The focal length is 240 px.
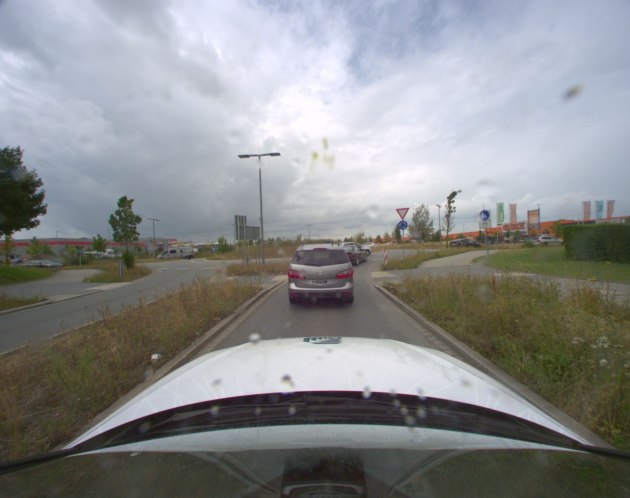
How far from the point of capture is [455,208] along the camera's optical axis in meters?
22.8

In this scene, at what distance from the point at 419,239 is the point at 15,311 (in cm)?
6337

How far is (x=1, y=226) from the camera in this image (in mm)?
12406

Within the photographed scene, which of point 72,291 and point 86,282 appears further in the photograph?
point 86,282

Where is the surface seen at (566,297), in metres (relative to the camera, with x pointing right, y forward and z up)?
(3.59, 3.43, -0.72)

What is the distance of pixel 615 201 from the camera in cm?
5497

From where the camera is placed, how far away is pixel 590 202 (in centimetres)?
5458

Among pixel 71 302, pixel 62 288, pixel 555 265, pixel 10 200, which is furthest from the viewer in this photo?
pixel 10 200

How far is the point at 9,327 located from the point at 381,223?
1570 cm

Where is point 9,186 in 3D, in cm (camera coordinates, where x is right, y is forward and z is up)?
(-1622, 1233, 315)

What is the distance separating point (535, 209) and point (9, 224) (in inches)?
2759

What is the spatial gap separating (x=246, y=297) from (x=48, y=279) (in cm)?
1679

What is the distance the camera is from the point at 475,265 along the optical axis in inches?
478

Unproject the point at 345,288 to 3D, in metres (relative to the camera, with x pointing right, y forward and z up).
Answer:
(0.63, 5.68, -0.96)

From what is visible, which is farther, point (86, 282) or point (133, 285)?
point (86, 282)

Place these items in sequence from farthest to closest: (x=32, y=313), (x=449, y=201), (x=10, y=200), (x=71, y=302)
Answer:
(x=449, y=201), (x=10, y=200), (x=71, y=302), (x=32, y=313)

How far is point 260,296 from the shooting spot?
23.4 feet

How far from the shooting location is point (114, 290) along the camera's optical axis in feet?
34.5

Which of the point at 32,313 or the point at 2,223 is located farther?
the point at 2,223

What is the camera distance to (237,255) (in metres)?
29.7

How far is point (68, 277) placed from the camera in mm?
15620

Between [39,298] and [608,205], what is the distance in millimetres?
91790

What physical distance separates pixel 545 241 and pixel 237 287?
130 ft
